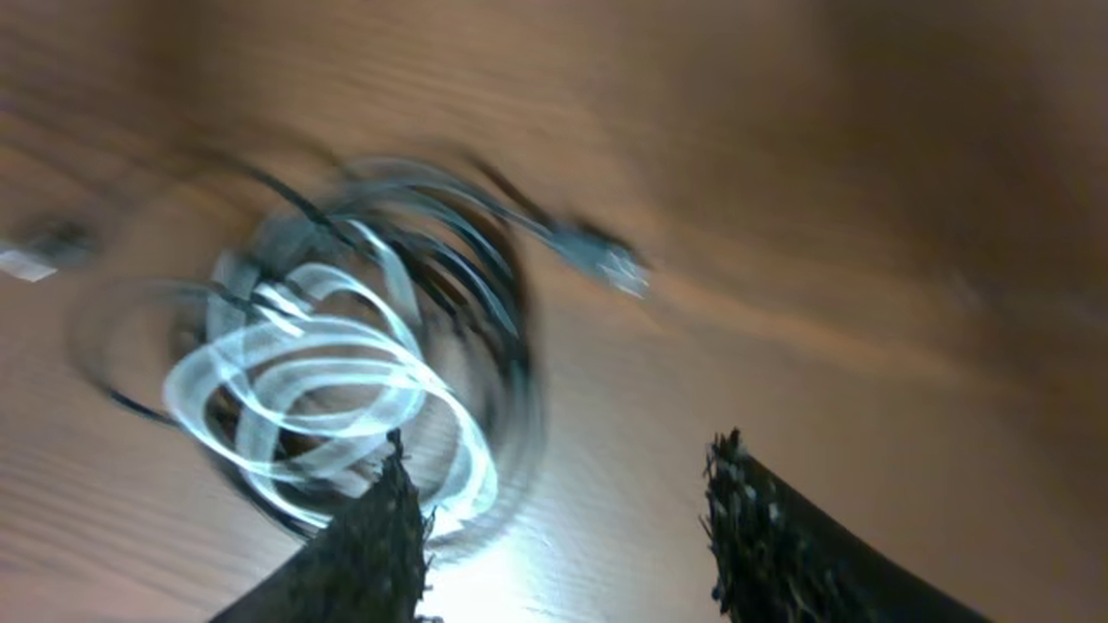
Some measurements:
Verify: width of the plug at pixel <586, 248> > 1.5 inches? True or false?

false

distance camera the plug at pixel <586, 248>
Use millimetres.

248 millimetres

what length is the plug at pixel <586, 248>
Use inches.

1.9 inches

